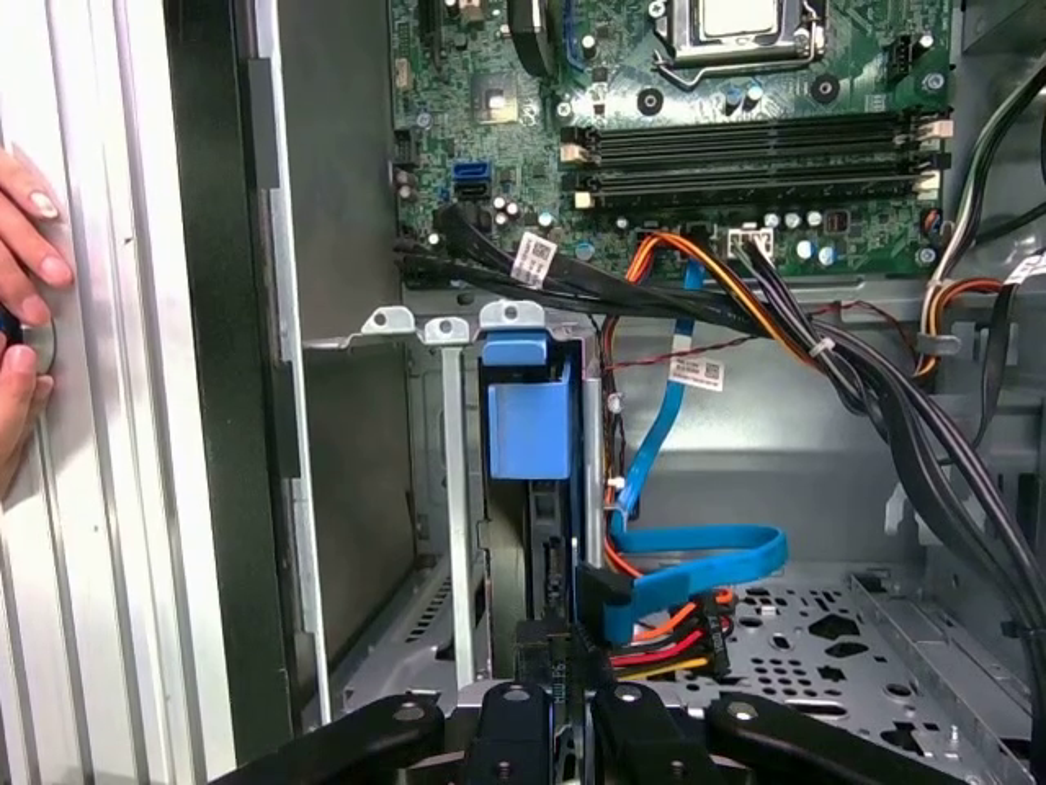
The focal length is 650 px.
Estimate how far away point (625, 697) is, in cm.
11.2
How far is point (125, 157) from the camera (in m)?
0.355
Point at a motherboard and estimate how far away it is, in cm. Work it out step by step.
Position in the image: (585, 123)
Edges: (396, 138), (948, 138)
Size in the image = 948 − 396 = 552 px
Physical size ≈ 24.1 cm
Distance = focal length × physical size / size in the image = 650 × 24.1 / 552 = 28.4 cm
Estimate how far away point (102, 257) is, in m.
0.365
